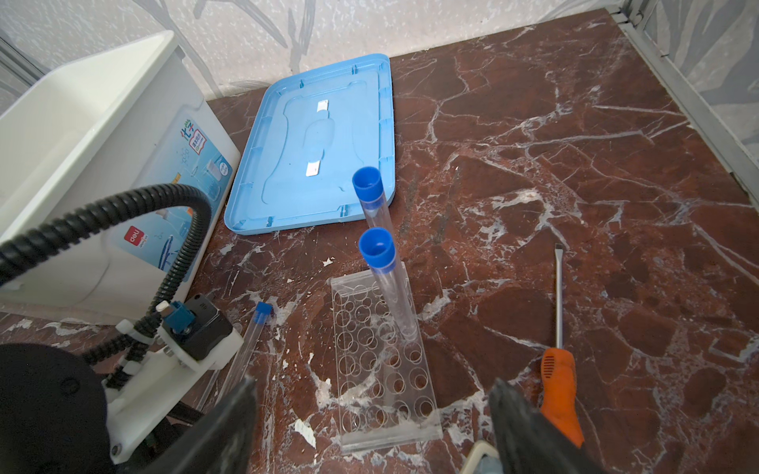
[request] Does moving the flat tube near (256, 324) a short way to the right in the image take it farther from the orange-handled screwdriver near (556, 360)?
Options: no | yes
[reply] no
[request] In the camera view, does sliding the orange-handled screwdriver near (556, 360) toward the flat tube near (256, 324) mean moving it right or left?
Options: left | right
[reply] left
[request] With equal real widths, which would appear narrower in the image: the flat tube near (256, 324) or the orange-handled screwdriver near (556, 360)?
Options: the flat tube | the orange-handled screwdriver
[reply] the flat tube
